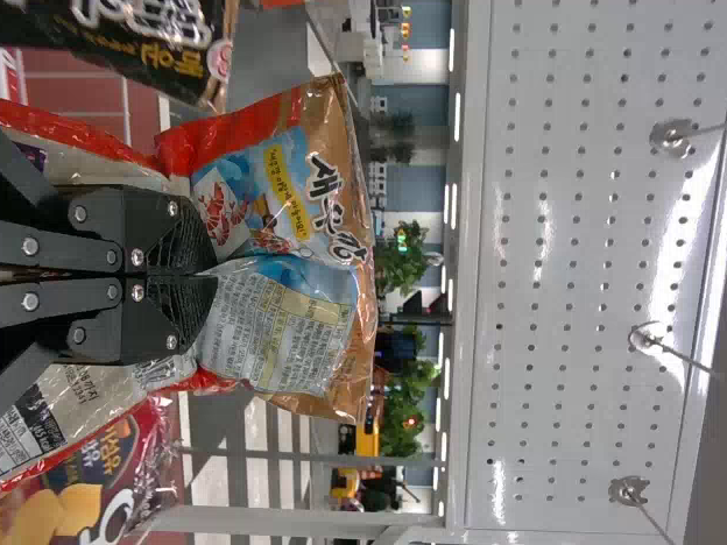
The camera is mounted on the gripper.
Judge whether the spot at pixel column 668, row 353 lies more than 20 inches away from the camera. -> No
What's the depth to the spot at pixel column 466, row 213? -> I'd estimate 12.6 inches.
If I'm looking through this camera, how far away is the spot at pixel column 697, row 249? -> Maybe 12.5 inches.
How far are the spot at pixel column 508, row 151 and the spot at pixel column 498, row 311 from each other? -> That's roughly 4.5 inches.
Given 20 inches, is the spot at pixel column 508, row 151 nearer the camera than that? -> Yes
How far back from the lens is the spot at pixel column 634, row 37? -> Looks like 11.5 inches.
